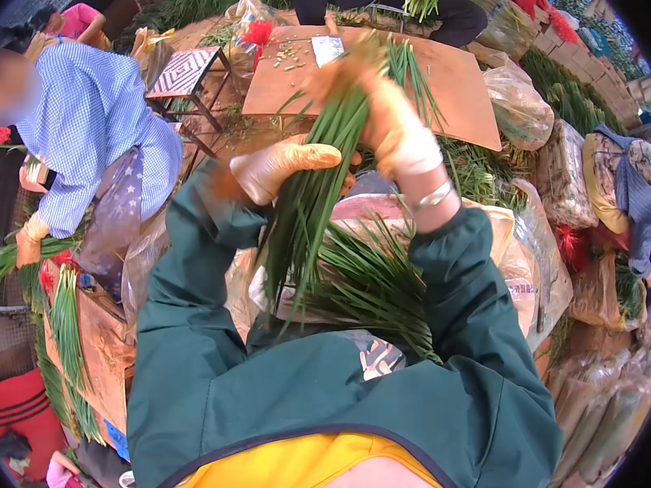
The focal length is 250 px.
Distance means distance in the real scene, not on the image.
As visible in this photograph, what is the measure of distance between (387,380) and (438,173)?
0.216 metres

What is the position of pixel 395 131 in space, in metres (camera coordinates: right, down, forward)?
(0.070, -0.110, 0.221)

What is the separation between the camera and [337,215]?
1.525 ft

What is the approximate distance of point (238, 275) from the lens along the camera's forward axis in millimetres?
599

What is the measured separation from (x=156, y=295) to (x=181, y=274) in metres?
0.051

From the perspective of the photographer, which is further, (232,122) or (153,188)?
(232,122)

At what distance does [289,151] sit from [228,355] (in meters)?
0.236

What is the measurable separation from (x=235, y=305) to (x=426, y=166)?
1.794 feet

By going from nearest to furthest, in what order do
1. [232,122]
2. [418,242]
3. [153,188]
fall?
[418,242]
[153,188]
[232,122]

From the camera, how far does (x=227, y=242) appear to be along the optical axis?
25.7 centimetres

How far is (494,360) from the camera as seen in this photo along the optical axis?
196mm

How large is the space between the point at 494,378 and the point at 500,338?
52 mm

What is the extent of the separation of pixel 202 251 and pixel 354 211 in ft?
0.932

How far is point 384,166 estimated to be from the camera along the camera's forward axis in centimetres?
25.1

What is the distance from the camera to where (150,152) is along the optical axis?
502 millimetres

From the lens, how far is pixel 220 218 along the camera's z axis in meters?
0.233

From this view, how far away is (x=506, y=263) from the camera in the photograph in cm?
49.0

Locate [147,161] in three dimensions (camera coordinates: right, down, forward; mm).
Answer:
(-460, -216, 505)

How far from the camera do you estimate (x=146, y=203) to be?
1.789 feet

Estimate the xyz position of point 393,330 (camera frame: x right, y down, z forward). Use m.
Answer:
(0.115, 0.145, 0.393)

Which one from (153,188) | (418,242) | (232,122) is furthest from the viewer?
(232,122)

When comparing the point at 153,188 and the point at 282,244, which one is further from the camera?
the point at 153,188
